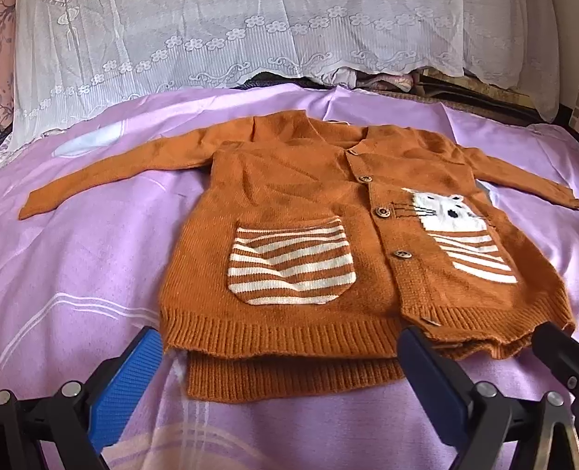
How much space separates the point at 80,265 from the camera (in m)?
0.161

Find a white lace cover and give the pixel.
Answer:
[234,15]

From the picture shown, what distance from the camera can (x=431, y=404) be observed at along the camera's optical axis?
7.1 centimetres

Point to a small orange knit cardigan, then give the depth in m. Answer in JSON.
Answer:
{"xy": [291, 187], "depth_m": 0.255}

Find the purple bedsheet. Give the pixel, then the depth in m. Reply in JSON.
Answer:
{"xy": [73, 270], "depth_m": 0.155}

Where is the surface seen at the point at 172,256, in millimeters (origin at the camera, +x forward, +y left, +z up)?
(181, 79, -14)

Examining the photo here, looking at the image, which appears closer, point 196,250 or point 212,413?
point 212,413

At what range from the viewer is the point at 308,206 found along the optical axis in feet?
0.734

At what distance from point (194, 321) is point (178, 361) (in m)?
0.022

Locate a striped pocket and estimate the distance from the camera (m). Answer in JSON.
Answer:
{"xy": [291, 265], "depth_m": 0.176}

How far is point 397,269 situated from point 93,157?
0.432 metres

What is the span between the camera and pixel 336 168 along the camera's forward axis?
0.953 ft

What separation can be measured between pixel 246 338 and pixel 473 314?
0.410 feet

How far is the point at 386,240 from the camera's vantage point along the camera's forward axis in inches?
7.24

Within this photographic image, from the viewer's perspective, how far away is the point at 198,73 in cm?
66.7

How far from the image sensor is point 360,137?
0.364 meters

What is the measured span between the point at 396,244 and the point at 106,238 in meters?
0.215

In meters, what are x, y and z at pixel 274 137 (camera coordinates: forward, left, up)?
(0.368, 0.020, 0.132)

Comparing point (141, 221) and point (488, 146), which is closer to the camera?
point (141, 221)

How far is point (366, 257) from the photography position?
0.168 m

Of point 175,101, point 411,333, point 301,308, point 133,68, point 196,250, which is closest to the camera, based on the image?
point 411,333
